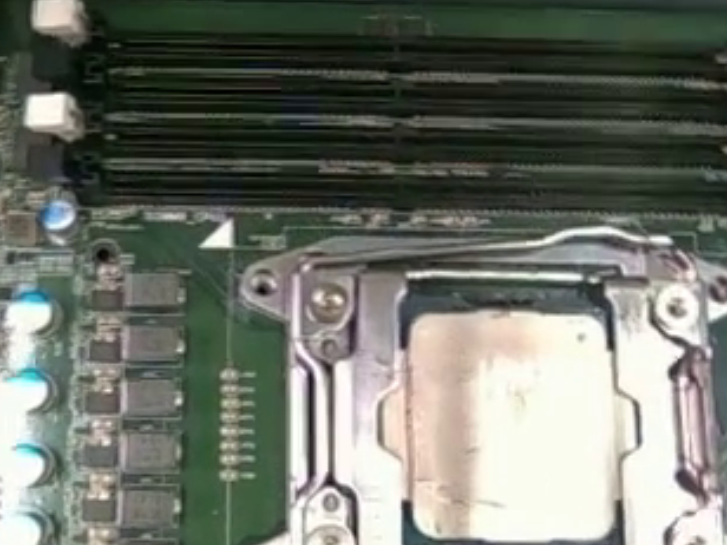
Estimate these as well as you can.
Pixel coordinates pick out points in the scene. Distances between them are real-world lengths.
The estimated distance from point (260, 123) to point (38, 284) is 5.6cm.
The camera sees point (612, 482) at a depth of 18.3cm.
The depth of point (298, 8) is 20.5cm.
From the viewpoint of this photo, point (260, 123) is 19.5cm away.
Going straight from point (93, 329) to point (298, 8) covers 8.2cm.
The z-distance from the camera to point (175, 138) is 19.1cm.
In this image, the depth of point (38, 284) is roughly 18.4cm.
